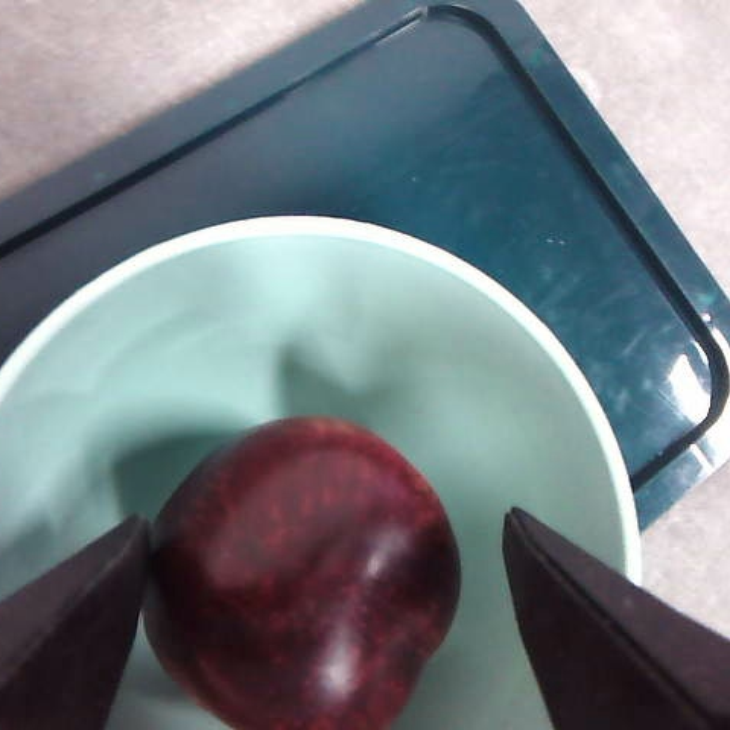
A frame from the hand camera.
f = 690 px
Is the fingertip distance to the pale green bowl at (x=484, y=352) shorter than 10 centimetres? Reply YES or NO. YES.
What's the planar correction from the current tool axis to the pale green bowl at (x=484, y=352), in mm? Right: 31 millimetres; up: 23 millimetres.
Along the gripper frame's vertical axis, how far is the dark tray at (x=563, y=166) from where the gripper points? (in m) Up: 0.054 metres.
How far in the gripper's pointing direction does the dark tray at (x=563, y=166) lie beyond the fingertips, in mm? 108 millimetres.
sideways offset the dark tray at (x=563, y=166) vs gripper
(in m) Right: 0.068 metres.
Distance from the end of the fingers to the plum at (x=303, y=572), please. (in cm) 2.0 centimetres.
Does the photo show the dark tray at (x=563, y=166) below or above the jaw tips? Above.
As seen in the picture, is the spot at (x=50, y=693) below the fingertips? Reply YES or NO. YES.
